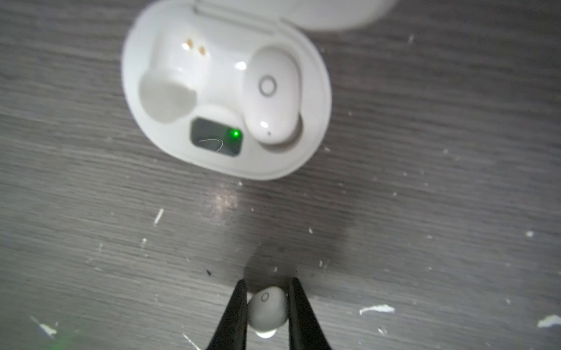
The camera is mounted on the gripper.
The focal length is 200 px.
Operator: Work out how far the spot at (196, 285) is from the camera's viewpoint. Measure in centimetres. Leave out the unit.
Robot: 10.3
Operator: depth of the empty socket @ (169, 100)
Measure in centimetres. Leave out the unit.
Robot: 5.6
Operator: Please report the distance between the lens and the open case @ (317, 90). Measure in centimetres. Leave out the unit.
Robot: 5.3
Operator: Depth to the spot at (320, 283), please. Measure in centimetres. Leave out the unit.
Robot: 9.4
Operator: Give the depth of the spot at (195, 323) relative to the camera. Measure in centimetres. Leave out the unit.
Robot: 11.3
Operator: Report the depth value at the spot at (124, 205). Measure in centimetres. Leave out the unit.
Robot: 9.1
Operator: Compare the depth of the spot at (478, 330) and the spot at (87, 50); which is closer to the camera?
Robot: spot at (87, 50)
